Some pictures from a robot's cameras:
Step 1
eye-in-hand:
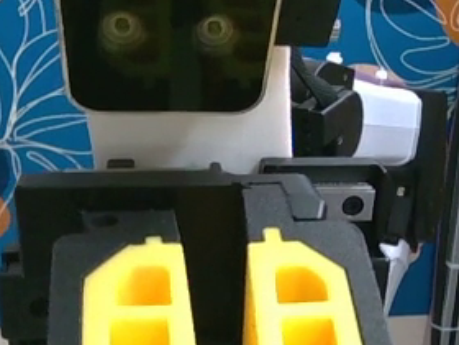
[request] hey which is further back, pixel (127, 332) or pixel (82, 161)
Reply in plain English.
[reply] Of pixel (127, 332) and pixel (82, 161), the one sitting further away is pixel (82, 161).
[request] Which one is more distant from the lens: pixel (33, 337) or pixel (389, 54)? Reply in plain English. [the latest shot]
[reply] From the camera's viewpoint, the farther of pixel (33, 337) and pixel (389, 54) is pixel (389, 54).
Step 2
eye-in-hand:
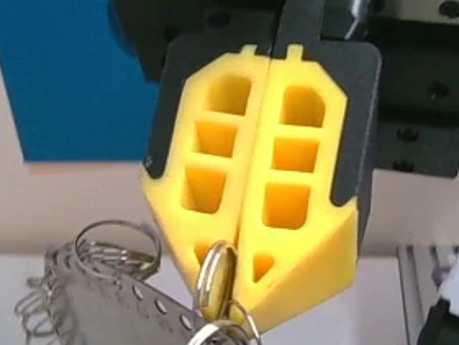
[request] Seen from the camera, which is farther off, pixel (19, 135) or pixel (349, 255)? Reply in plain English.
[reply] Of pixel (19, 135) and pixel (349, 255), the more remote from the camera is pixel (19, 135).
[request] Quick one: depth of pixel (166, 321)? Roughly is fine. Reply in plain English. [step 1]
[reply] Pixel (166, 321) has a depth from the camera of 0.12 metres.
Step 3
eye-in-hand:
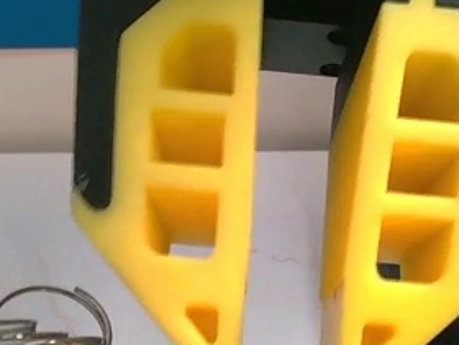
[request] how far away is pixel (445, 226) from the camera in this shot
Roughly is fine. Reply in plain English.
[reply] From where the picture was taken, pixel (445, 226) is about 0.09 metres away.
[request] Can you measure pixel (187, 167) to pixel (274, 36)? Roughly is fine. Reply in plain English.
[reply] Pixel (187, 167) and pixel (274, 36) sit about 0.05 metres from each other.
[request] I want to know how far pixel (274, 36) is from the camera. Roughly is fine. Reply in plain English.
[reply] Looking through the camera, pixel (274, 36) is about 0.14 metres away.
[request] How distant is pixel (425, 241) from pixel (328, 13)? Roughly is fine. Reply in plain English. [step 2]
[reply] distance from pixel (328, 13) to pixel (425, 241) is roughly 0.73 metres
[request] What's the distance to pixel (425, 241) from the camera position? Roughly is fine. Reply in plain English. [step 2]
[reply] The distance from the camera to pixel (425, 241) comes out to 0.83 metres.
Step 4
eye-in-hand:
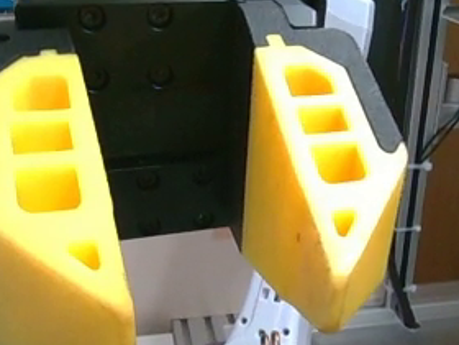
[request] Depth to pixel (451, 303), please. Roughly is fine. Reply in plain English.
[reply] Pixel (451, 303) appears at a camera distance of 0.84 metres.
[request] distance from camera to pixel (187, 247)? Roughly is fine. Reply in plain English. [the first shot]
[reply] Pixel (187, 247) has a depth from the camera of 0.16 metres.
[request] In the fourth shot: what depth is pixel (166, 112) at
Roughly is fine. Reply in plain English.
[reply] Seen from the camera, pixel (166, 112) lies at a depth of 0.17 metres.
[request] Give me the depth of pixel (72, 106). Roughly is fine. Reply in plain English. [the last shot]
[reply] The range from the camera to pixel (72, 106) is 0.13 metres.
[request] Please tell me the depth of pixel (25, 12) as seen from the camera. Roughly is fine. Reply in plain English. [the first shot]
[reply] By my estimate, pixel (25, 12) is 0.68 metres from the camera.
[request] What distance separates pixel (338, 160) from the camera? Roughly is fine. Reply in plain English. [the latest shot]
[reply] The range from the camera to pixel (338, 160) is 0.13 metres.
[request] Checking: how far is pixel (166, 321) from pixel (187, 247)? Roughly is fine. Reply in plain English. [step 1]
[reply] From pixel (166, 321) to pixel (187, 247) it is 0.04 metres.
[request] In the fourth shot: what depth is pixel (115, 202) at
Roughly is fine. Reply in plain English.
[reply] The image puts pixel (115, 202) at a depth of 0.17 metres.
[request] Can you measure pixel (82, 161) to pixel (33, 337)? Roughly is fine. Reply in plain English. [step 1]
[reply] Pixel (82, 161) and pixel (33, 337) sit about 0.58 metres from each other.
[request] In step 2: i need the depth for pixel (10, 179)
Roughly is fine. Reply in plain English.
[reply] The camera sees pixel (10, 179) at a depth of 0.89 metres.
